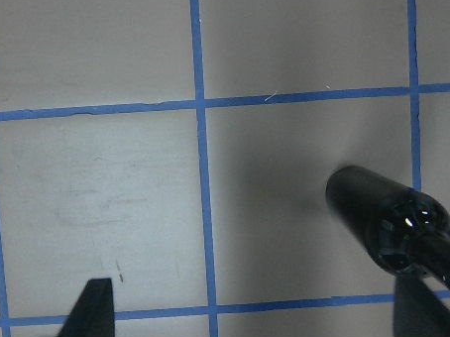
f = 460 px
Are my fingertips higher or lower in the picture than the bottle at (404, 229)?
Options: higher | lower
lower
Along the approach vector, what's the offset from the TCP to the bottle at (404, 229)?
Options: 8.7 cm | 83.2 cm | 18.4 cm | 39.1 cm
18.4 cm
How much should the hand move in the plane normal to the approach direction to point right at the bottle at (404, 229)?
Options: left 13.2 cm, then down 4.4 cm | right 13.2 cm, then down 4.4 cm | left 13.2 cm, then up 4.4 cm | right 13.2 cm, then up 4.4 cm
right 13.2 cm, then down 4.4 cm
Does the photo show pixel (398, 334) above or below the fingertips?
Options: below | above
below
